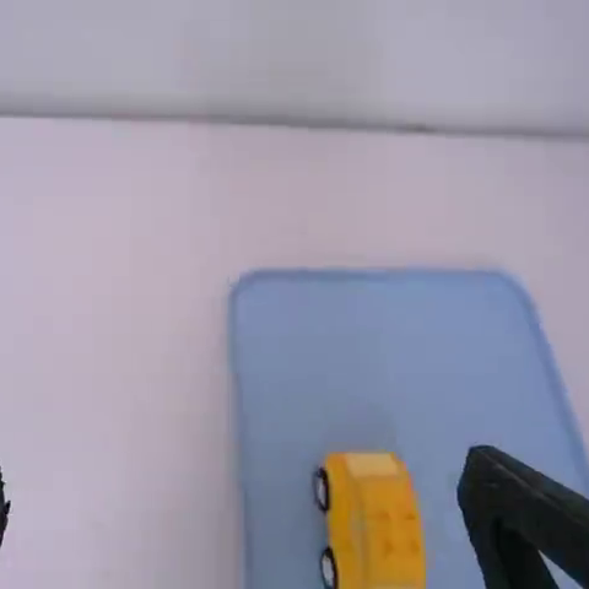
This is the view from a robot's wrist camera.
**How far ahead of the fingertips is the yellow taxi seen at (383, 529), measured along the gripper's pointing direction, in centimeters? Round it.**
The yellow taxi seen at (383, 529): 11 cm.

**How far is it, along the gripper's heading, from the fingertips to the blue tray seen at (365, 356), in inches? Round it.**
Approximately 10 in.

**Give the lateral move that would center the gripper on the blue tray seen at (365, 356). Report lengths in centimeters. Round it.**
Estimate: 11 cm to the right.

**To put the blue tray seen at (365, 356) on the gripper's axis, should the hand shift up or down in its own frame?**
In the gripper frame, pointing straight at the blue tray seen at (365, 356) requires the gripper to move down.

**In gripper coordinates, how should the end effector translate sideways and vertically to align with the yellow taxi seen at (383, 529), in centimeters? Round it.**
To line the gripper up with the yellow taxi seen at (383, 529) in its own frame, it should move 8 cm to the right and 16 cm down.

